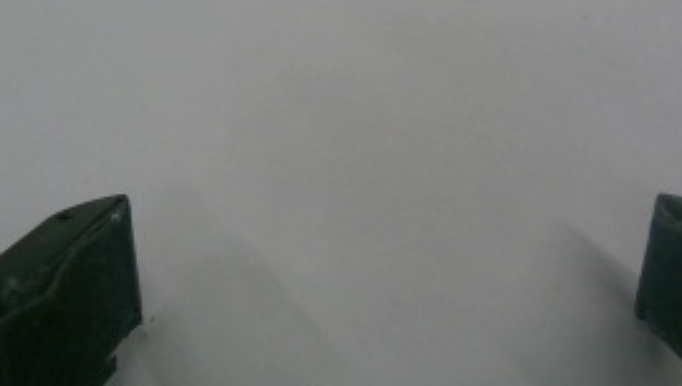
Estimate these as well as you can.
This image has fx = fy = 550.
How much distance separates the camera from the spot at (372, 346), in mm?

around 103 mm

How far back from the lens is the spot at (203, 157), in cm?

around 11.7 cm

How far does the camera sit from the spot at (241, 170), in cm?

around 11.6 cm

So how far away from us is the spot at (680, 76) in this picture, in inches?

around 4.9 in

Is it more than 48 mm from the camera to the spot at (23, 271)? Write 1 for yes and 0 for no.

1

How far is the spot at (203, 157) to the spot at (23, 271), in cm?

around 5.5 cm

